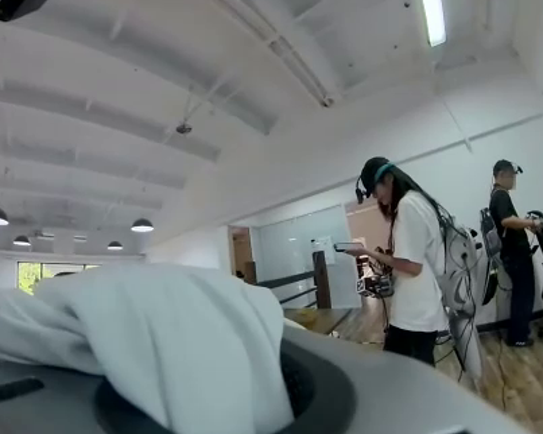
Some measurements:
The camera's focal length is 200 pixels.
Q: How far off is the surface at (237, 109) from whoever took this picture?
A: about 3.00 m
Q: Out of the surface at (390, 104) and the surface at (326, 47), which is closer in?
A: the surface at (326, 47)
Q: How much distance separates the camera from the surface at (194, 117)?
A: about 3.01 m
Q: How far apart, point to point, are the surface at (390, 104) and the surface at (189, 167)?
A: about 4.08 m
Q: what depth is the surface at (189, 167) at
A: about 4.42 m
Q: Give me the depth of the surface at (204, 166).
A: about 4.48 m
Q: What distance is the surface at (293, 177) from the camera at?
A: about 3.36 m
